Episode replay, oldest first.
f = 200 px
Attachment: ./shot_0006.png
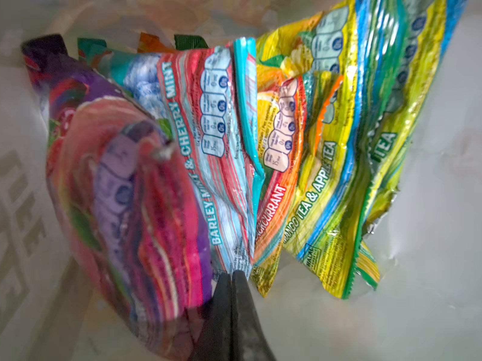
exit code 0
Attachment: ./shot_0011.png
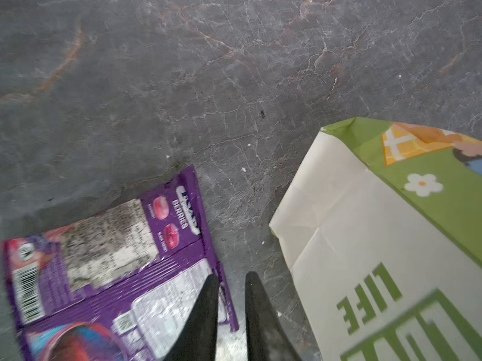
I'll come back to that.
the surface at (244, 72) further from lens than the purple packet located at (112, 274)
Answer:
Yes
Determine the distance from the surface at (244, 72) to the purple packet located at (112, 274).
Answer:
8.8 in
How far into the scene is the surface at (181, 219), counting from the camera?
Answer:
6.7 in
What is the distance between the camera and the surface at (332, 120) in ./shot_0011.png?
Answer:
10.1 in
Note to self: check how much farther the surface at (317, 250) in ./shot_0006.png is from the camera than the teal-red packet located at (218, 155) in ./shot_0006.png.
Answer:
1.8 in
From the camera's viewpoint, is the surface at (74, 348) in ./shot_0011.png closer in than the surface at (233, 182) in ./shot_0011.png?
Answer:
Yes
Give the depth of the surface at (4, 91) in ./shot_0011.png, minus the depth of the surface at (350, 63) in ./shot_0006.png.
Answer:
3.3 in
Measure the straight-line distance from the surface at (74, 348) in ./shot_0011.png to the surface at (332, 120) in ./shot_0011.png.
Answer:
12.3 in
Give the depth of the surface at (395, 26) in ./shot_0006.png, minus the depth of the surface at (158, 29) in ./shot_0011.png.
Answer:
-5.2 in
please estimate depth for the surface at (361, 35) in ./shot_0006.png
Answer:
3.0 in
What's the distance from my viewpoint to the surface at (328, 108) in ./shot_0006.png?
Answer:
3.6 in
